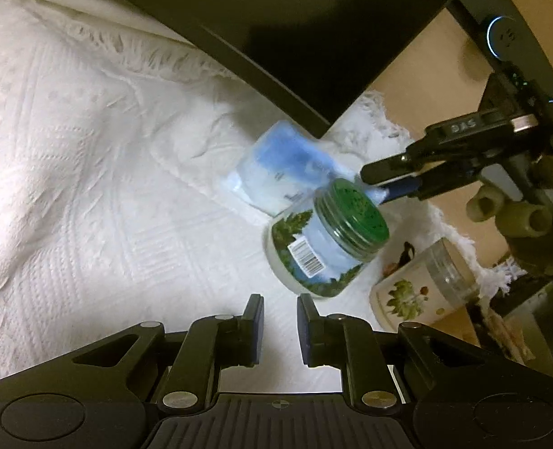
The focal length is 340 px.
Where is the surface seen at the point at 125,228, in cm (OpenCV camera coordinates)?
(-9.3, 0.3, 19.5)

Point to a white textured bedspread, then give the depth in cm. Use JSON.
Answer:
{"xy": [65, 174], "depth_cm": 15.5}

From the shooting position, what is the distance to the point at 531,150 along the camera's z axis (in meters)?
0.237

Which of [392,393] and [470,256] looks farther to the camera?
[470,256]

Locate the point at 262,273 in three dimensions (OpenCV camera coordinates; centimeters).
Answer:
(-1.1, 3.8, 26.2)

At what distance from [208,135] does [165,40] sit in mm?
105

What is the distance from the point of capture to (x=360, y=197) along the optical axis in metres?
0.272

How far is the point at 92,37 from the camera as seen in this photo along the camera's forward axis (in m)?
0.245

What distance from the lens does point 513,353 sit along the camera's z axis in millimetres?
335

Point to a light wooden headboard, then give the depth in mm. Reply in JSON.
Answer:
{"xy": [436, 75], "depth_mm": 377}

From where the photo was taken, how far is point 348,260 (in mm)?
245

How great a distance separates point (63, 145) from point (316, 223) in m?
0.176

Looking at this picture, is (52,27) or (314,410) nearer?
(314,410)

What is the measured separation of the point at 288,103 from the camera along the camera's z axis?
0.271m

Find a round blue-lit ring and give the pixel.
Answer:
[499,29]

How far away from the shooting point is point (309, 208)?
255mm

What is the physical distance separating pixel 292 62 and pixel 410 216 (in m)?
0.284

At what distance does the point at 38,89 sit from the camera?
14.9cm

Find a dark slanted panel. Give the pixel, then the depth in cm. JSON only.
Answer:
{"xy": [260, 3], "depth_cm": 22.6}

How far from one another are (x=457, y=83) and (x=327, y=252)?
12.88 inches

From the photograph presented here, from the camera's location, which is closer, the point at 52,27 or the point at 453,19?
the point at 52,27
